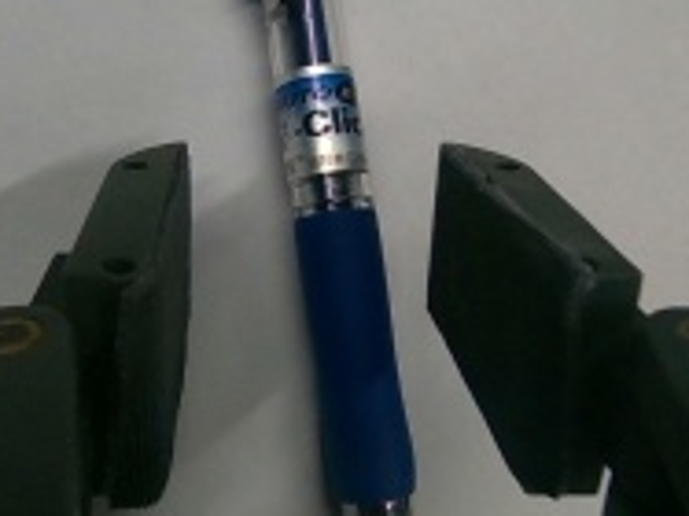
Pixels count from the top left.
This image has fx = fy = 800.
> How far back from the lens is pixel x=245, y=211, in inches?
Pixel x=245, y=211 sits about 4.5 inches away.
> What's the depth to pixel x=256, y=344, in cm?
Maybe 11.3 centimeters.
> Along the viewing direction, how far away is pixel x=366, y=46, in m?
I'd estimate 0.128 meters.
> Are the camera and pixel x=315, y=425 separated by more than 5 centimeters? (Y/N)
Y
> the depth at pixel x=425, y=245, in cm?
I'd say 12.8 centimeters.
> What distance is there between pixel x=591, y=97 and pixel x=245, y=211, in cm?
Best guess: 7.0 centimeters.
